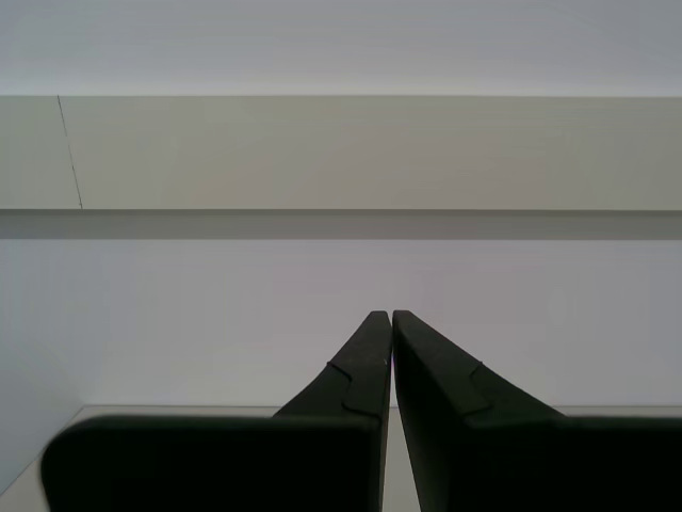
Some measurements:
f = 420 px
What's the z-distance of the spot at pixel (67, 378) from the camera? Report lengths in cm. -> 57.8 cm.
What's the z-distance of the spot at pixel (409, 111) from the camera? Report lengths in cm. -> 44.8 cm.
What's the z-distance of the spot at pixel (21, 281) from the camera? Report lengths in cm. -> 53.3 cm.
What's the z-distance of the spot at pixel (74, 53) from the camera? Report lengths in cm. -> 43.3 cm.
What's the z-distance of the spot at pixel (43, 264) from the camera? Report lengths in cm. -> 52.8 cm.
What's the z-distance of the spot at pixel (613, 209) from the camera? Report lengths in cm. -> 49.3 cm.
